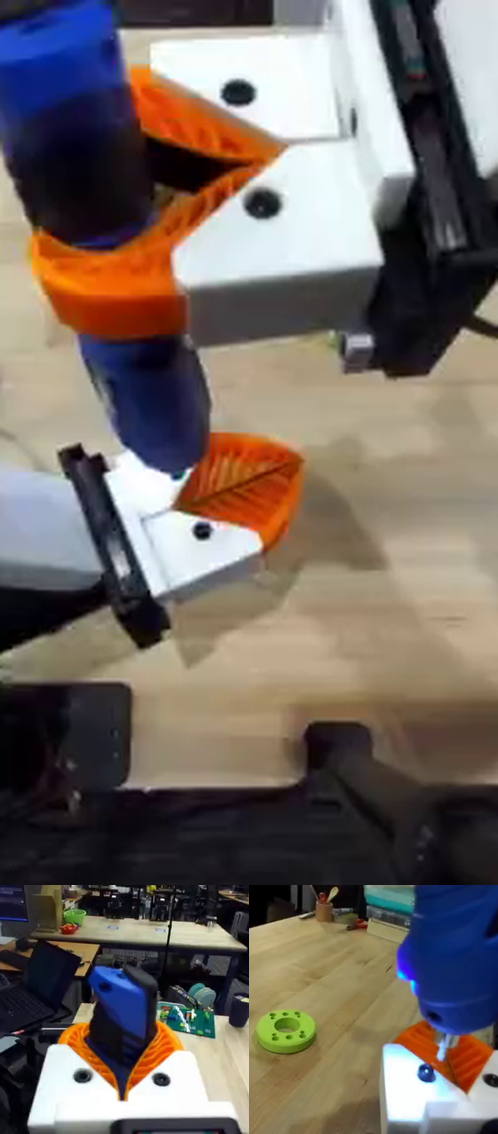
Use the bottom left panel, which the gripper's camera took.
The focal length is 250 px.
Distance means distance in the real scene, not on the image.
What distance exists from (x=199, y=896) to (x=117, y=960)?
2.305 m

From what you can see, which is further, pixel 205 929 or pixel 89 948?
pixel 205 929

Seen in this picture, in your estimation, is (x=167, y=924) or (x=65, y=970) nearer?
(x=65, y=970)

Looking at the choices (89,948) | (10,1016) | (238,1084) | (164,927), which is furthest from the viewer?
(164,927)

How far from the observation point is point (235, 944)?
6.869ft

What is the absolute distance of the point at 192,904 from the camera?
13.622 ft

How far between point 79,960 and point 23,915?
3.555 ft

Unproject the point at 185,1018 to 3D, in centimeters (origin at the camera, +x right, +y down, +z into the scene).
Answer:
(20.8, 3.2, 87.2)

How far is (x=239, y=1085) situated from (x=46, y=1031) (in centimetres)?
54.9

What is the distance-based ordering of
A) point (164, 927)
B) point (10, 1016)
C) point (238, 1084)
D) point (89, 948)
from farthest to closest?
point (164, 927) > point (89, 948) > point (10, 1016) > point (238, 1084)

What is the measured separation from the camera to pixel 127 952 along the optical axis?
312.3 centimetres

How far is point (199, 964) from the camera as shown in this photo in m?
2.567

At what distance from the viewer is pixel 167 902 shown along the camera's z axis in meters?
2.619

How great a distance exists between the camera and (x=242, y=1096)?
61.3 cm

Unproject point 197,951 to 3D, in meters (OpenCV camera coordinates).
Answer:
(0.587, -0.467, 2.057)

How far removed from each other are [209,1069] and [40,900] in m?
1.936

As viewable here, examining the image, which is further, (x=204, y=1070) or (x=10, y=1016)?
(x=10, y=1016)

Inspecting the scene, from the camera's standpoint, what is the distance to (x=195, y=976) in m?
2.309

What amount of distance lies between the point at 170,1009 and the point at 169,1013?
0.036 metres

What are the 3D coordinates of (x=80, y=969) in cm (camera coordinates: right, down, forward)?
(-25.8, -23.8, 147.3)

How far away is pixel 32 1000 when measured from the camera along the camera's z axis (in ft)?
3.029

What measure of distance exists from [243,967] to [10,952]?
6.137 ft

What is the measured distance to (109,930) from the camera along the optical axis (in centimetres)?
230.3
